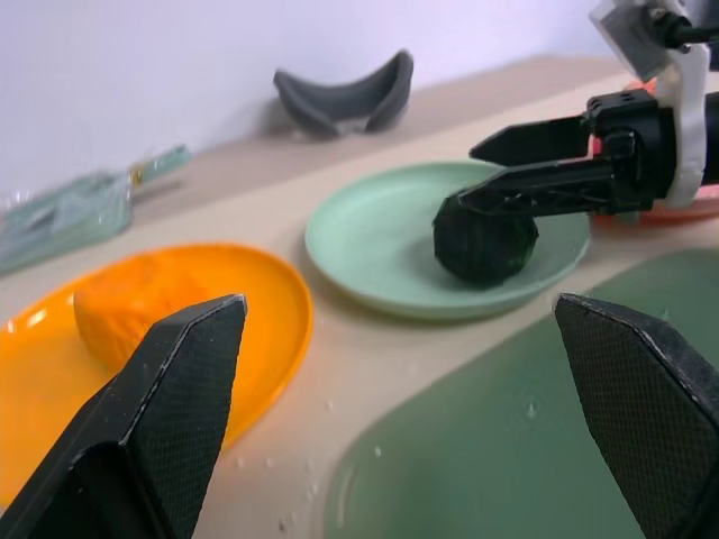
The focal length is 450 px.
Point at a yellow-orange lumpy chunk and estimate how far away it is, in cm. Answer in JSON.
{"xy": [143, 289], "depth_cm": 22.8}
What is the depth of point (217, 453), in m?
0.082
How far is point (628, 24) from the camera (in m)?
0.198
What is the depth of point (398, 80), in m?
0.547
